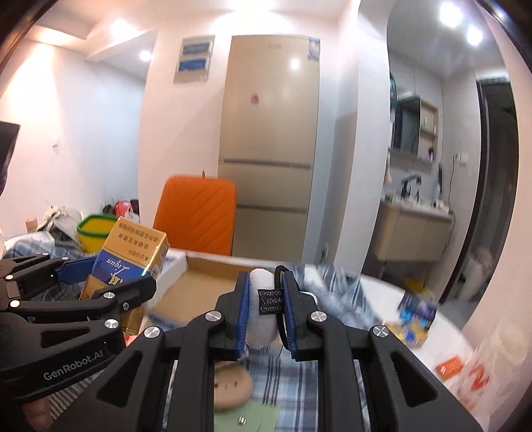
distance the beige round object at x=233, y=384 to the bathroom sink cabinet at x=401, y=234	1406 mm.
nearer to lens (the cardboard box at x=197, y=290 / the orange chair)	The cardboard box.
